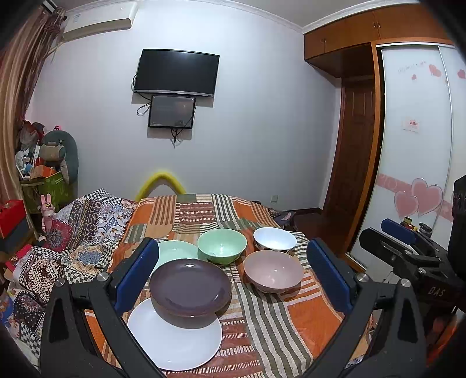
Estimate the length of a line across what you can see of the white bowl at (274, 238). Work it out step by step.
Actual size ~ 14.6 cm
Edge pixels: (253, 233), (296, 244)
Apparent size = sqrt((296 - 253)**2 + (244 - 233)**2) = 44 px
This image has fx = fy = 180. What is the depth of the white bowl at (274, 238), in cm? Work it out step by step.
Depth = focal length * actual size / apparent size = 180 * 14.6 / 44 = 59.7 cm
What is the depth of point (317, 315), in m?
0.317
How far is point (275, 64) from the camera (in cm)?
158.4
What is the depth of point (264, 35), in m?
1.423
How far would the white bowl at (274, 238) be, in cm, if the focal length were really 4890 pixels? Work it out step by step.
Depth = focal length * actual size / apparent size = 4890 * 14.6 / 44 = 1622.6 cm
